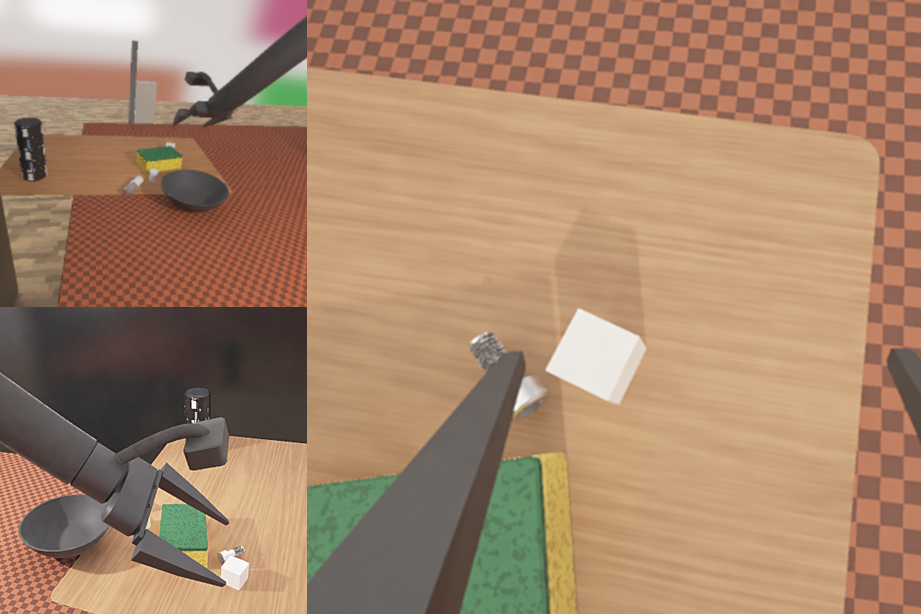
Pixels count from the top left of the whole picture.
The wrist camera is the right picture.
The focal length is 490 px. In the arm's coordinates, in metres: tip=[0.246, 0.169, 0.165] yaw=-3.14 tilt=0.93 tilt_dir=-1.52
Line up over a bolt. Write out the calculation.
Bolt: pixel (531, 385)
Going straight down, the gripper lands at: (704, 386)
Error right in the image ≈ -0.068 m
Error up in the image ≈ 0.000 m
Image right, in the arm's axes = (cos(yaw), sin(yaw)) = (cos(-3.14), sin(-3.14)) = (-1.000, -0.002)
Image up, in the arm's axes = (-sin(yaw), cos(yaw)) = (0.002, -1.000)
Move = error right × image right + error up × image up = -0.068 × (-1.000, -0.002) + 0.000 × (0.002, -1.000) = (0.068, 0.000) m
New position = tip + move = (0.246, 0.169) + (0.068, 0.000) = (0.314, 0.169) m
Distance to move = √(0.068² + 0.000²) = 0.068 m
Lined up before moving (within 0.02 m)? 0.068 ≥ 0.02, so no
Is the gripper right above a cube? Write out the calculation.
Cube: pixel (598, 357)
Going straight down, the gripper lands at: (704, 386)
Error right in the image ≈ -0.040 m
Error up in the image ≈ 0.009 m
Image right, in the arm's axes = (cos(yaw), sin(yaw)) = (cos(-3.14), sin(-3.14)) = (-1.000, -0.002)
Image up, in the arm's axes = (-sin(yaw), cos(yaw)) = (0.002, -1.000)
Move = error right × image right + error up × image up = -0.040 × (-1.000, -0.002) + 0.009 × (0.002, -1.000) = (0.040, -0.009) m
New position = tip + move = (0.246, 0.169) + (0.040, -0.009) = (0.286, 0.160) m
Distance to move = √(0.040² + (-0.009)²) = 0.041 m
Lined up (within 0.02 m)? 0.041 ≥ 0.02, so no
